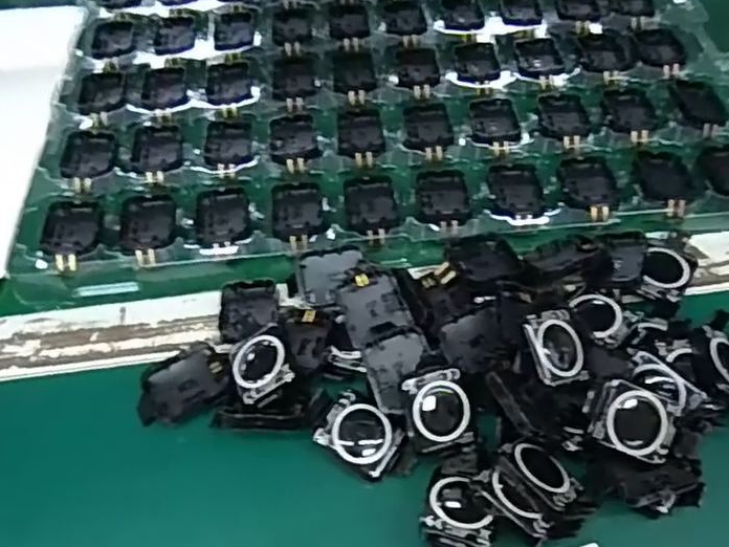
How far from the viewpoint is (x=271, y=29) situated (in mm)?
526

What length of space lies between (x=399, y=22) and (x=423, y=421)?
1.122 feet

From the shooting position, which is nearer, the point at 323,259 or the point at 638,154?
the point at 323,259

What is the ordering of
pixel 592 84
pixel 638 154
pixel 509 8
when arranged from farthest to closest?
1. pixel 509 8
2. pixel 592 84
3. pixel 638 154

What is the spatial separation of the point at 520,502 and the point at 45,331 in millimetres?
272

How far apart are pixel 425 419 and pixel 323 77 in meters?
0.280

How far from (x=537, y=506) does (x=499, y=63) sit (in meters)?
0.327

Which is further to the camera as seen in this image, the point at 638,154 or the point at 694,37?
the point at 694,37

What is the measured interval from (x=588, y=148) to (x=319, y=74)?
0.655 ft

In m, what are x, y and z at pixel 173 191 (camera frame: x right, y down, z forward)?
(-0.122, -0.052, 0.424)

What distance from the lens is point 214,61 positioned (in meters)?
0.504

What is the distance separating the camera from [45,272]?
397 millimetres

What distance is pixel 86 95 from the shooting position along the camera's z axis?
488 mm

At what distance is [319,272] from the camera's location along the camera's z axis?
0.384 metres

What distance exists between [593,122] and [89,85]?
0.367m

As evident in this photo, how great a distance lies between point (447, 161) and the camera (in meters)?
0.435

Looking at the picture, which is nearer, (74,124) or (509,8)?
(74,124)

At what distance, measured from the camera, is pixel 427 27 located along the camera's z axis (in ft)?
1.707

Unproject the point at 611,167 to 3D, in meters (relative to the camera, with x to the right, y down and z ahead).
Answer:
(0.158, -0.068, 0.425)

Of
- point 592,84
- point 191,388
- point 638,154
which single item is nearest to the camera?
point 191,388

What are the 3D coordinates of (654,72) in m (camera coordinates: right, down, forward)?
(0.212, -0.147, 0.482)

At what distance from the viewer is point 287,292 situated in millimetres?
388

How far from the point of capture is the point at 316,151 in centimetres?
44.5
